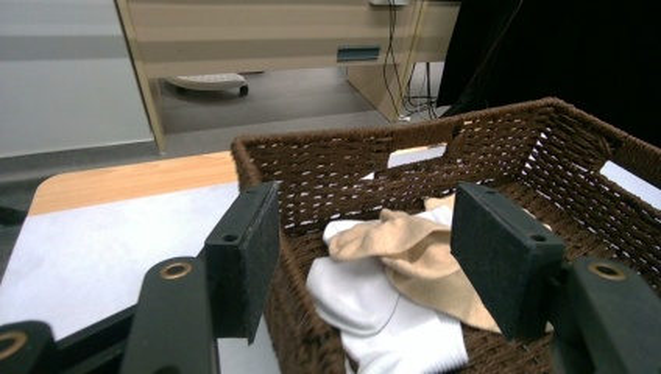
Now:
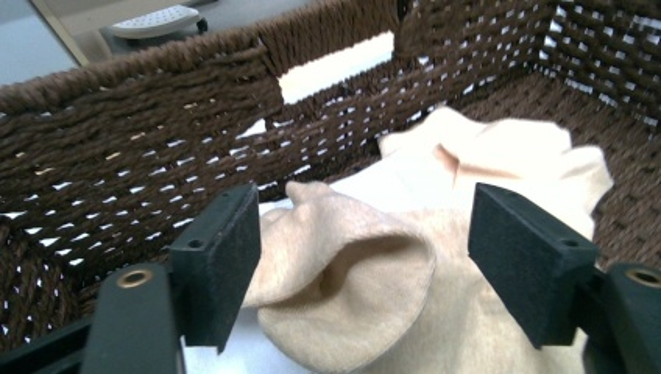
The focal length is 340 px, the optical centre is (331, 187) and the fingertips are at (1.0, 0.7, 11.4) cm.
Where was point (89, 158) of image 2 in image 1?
[297, 171]
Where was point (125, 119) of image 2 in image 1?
[321, 156]
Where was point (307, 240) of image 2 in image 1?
[404, 233]
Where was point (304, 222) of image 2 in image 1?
[400, 226]
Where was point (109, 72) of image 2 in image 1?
[330, 135]
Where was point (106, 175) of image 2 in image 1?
[298, 182]
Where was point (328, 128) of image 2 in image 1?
[402, 186]
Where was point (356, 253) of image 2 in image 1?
[432, 239]
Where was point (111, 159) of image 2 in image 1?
[304, 174]
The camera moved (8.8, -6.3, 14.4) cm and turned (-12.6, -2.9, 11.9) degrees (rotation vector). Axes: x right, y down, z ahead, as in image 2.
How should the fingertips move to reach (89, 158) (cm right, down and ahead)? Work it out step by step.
Same point in image 1: (297, 171)
Lens distortion: small
With the camera's turn undone = (297, 171) rotated by (12.6, 2.9, -11.9) degrees = (303, 101)
Parallax in x = 303 - 89 = 214 px
Pixels from centre = 303 - 331 = -28 px
Depth = (focal length * move right - pixels from centre * move ahead) / parallax = (340 * 8.8 - (-28) * 14.4) / 214 = (2992 - (-403.2)) / 214 = 3395.2 / 214 = 15.9 cm
Right of the camera ≈ -11.5 cm
Down from the camera ≈ -1.4 cm
Offset = (right, down, depth) - fingertips = (-11.5, -1.4, 15.9) - (1.0, 0.7, 11.4) = (-12.5, -2.1, 4.5) cm
Between the fingers? no
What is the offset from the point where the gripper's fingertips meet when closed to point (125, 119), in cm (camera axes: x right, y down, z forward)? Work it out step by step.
Same point in image 1: (321, 156)
Lens distortion: small
With the camera's turn undone = (321, 156) rotated by (12.6, 2.9, -11.9) degrees = (324, 79)
Parallax in x = 324 - 125 = 199 px
Pixels from centre = 324 - 331 = -7 px
Depth = (focal length * move right - pixels from centre * move ahead) / parallax = (340 * 8.8 - (-7) * 14.4) / 199 = (2992 - (-100.8)) / 199 = 3092.8 / 199 = 15.5 cm
Right of the camera = (x - centre x) * depth / focal length = (125 - 331) * 15.5 / 340 = -9.4 cm
Down from the camera = (y - centre y) * depth / focal length = (119 - 187) * 15.5 / 340 = -3.1 cm
Offset = (right, down, depth) - fingertips = (-9.4, -3.1, 15.5) - (1.0, 0.7, 11.4) = (-10.4, -3.8, 4.1) cm
Between the fingers? no
